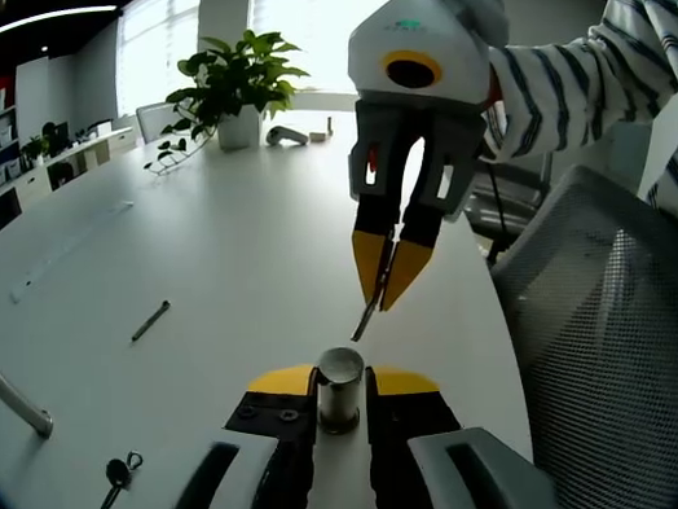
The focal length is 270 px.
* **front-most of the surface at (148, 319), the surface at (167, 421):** The surface at (167, 421).
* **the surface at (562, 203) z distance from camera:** 20 cm.
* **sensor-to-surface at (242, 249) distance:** 29 cm.
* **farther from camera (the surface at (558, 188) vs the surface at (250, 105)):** The surface at (250, 105).
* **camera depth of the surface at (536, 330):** 21 cm.
